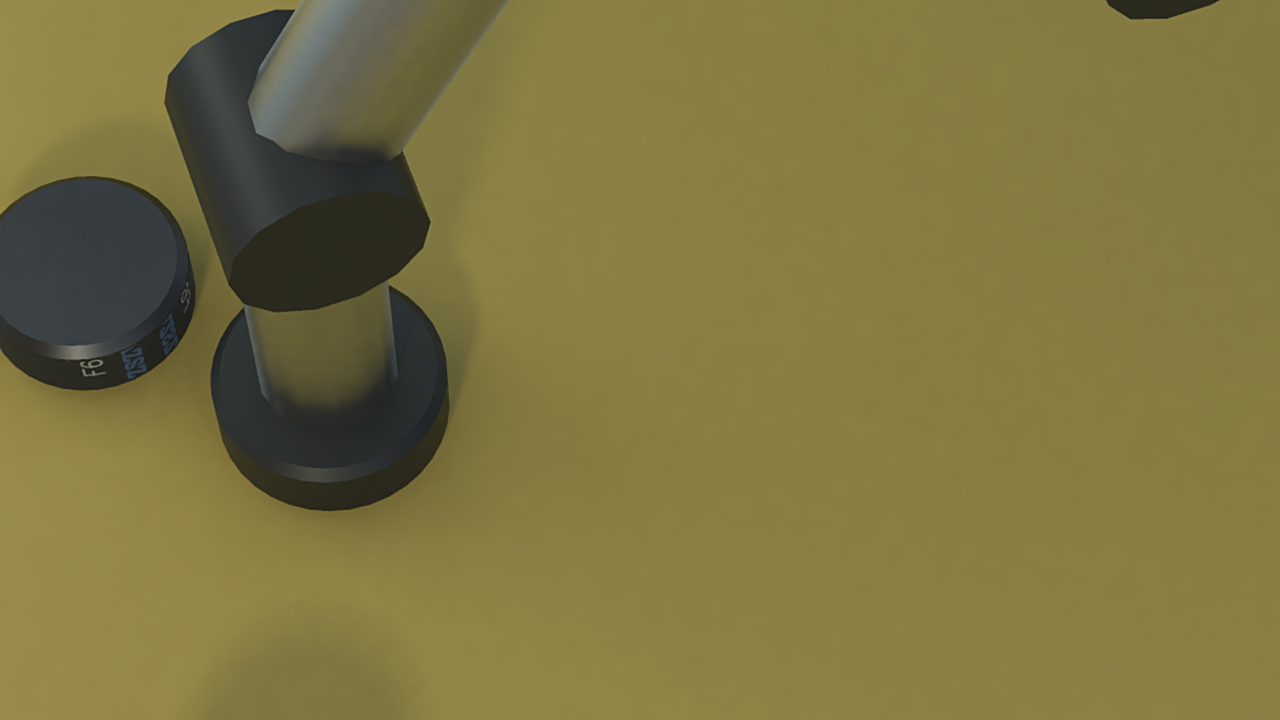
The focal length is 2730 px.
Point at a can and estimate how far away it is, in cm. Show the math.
Position in the image: (92, 283)
Endpoints: (98, 176), (98, 389)
Size in pixels = 389 - 176 = 213 px
Actual size ≈ 8.8 cm
Distance = focal length × actual size / size in pixels = 2730 × 8.8 / 213 = 112.8 cm
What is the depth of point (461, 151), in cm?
116.7
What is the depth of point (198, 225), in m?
1.146
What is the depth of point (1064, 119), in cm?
118.4
